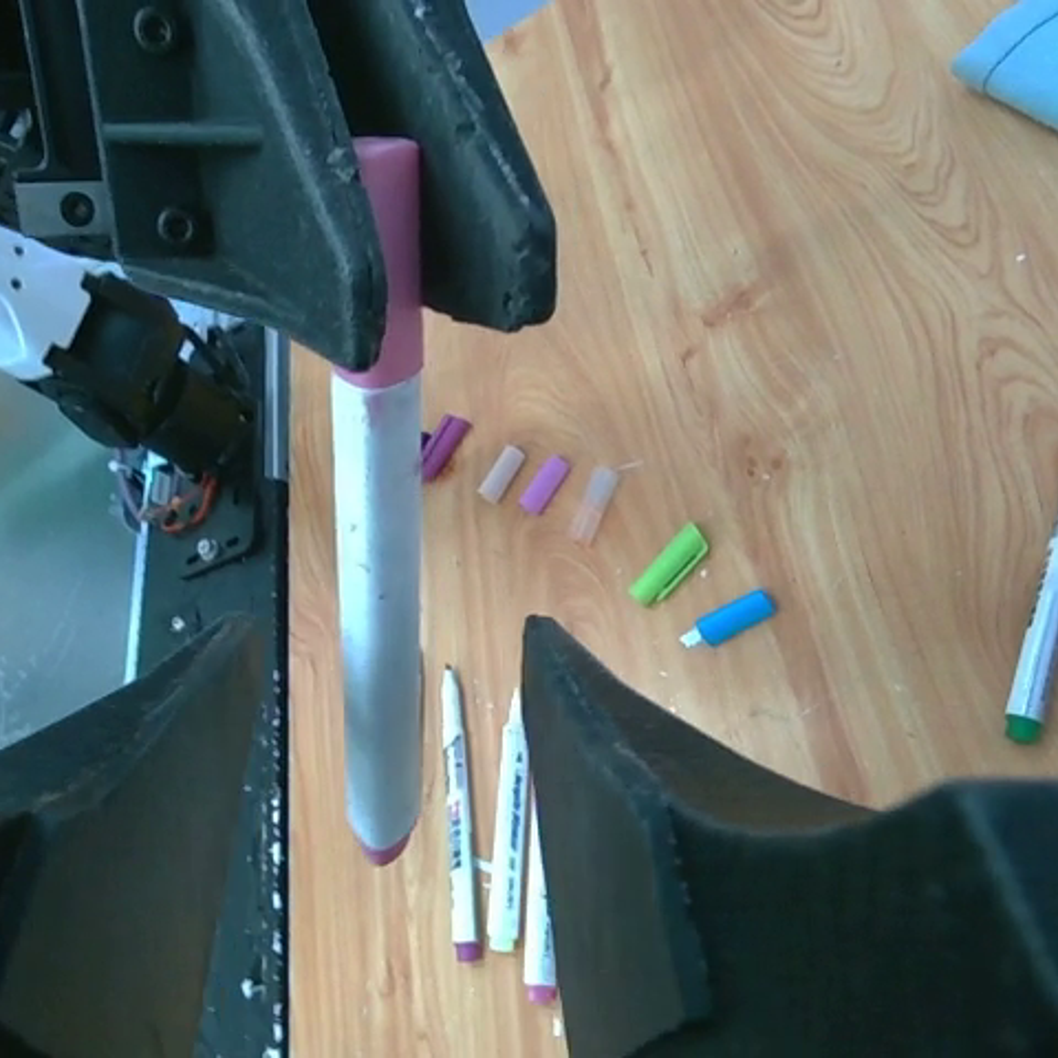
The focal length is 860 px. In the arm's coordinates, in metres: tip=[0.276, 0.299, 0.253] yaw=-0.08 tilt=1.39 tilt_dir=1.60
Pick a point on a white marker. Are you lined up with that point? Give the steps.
White marker: pixel (508, 854)
Spot straight below the gripper: (726, 825)
Offset right in the image: about -0.091 m
Offset up in the image: about -0.004 m
Image right, in the arm's axes = (cos(yaw), sin(yaw)) = (cos(-0.08), sin(-0.08)) = (0.997, -0.080)
Image up, in the arm's axes = (-sin(yaw), cos(yaw)) = (0.080, 0.997)
Move = offset right * image right + offset up * image up = -0.091 * (0.997, -0.080) + (-0.004) * (0.080, 0.997) = (-0.091, 0.003) m
Goal = tip + move = (0.276, 0.299) + (-0.091, 0.003) = (0.185, 0.302) m
Distance to move = sqrt((-0.091)^2 + 0.003^2) = 0.091 m
Lined up (within 0.02 m)? 0.091 >= 0.02, so no
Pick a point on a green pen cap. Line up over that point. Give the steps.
Green pen cap: pixel (688, 549)
Spot straight below the gripper: (726, 825)
Offset right in the image: about 0.005 m (measured in the arm's xy plane; from this camera angle, the point appears left of the landing spot)
Offset up in the image: about 0.114 m
Image right, in the arm's axes = (cos(yaw), sin(yaw)) = (cos(-0.08), sin(-0.08)) = (0.997, -0.080)
Image up, in the arm's axes = (-sin(yaw), cos(yaw)) = (0.080, 0.997)
Move = offset right * image right + offset up * image up = 0.005 * (0.997, -0.080) + 0.114 * (0.080, 0.997) = (0.014, 0.113) m
Goal = tip + move = (0.276, 0.299) + (0.014, 0.113) = (0.290, 0.412) m
Distance to move = sqrt(0.014^2 + 0.113^2) = 0.114 m
Lined up to begin with (within 0.02 m)? 0.114 >= 0.02, so no
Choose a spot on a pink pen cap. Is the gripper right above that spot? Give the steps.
Pink pen cap: pixel (552, 474)
Spot straight below the gripper: (726, 825)
Offset right in the image: about -0.057 m
Offset up in the image: about 0.173 m
Image right, in the arm's axes = (cos(yaw), sin(yaw)) = (cos(-0.08), sin(-0.08)) = (0.997, -0.080)
Image up, in the arm's axes = (-sin(yaw), cos(yaw)) = (0.080, 0.997)
Move = offset right * image right + offset up * image up = -0.057 * (0.997, -0.080) + 0.173 * (0.080, 0.997) = (-0.043, 0.177) m
Goal = tip + move = (0.276, 0.299) + (-0.043, 0.177) = (0.233, 0.476) m
Distance to move = sqrt((-0.043)^2 + 0.177^2) = 0.182 m
Lined up (within 0.02 m)? 0.182 >= 0.02, so no
